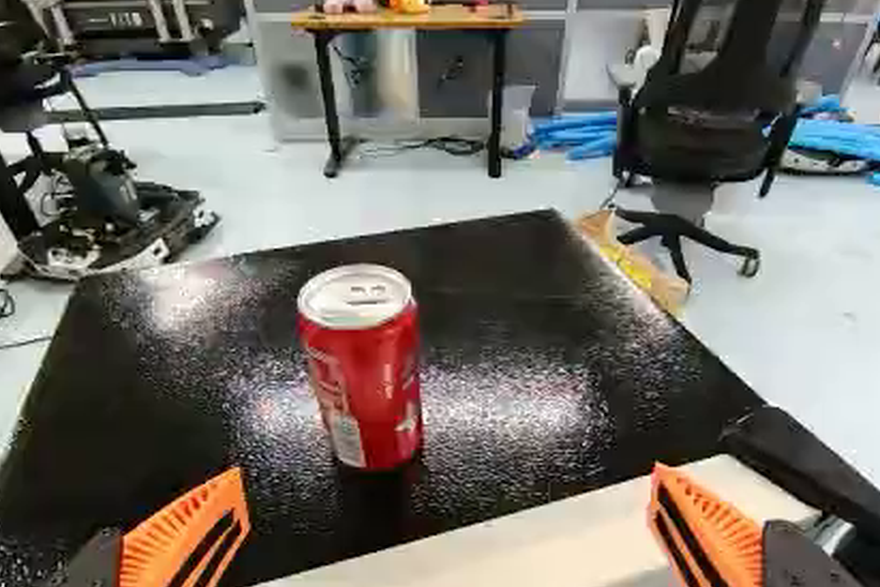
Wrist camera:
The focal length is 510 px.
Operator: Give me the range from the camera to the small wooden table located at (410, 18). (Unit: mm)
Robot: 2216 mm
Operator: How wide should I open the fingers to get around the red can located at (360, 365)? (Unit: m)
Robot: 0.053 m
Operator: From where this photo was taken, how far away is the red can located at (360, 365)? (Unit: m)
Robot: 0.242 m
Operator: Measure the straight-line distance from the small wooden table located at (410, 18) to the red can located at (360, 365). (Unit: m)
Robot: 2.492 m
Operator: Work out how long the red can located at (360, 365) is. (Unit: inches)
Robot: 4.5 in
